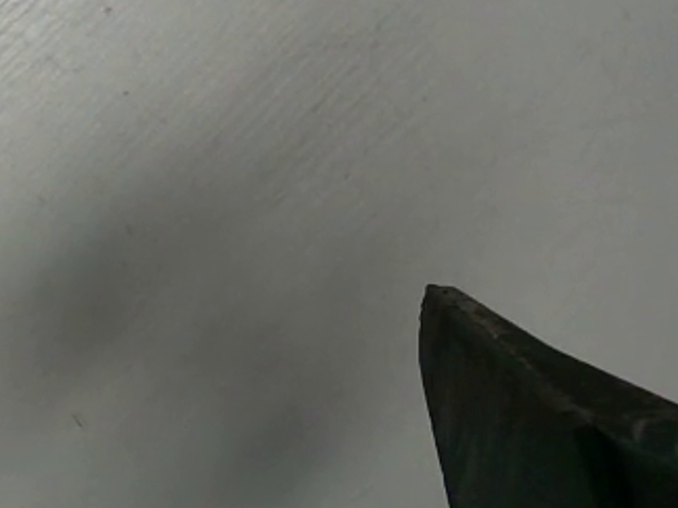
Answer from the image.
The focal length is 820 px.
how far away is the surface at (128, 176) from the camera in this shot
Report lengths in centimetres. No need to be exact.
26 cm
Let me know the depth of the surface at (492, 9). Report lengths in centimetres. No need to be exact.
29 cm
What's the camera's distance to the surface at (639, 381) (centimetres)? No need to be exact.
34 cm
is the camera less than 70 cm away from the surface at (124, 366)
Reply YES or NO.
YES
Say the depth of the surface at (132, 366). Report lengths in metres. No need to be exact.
0.28 m
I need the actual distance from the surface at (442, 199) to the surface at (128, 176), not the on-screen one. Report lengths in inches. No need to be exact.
4 in
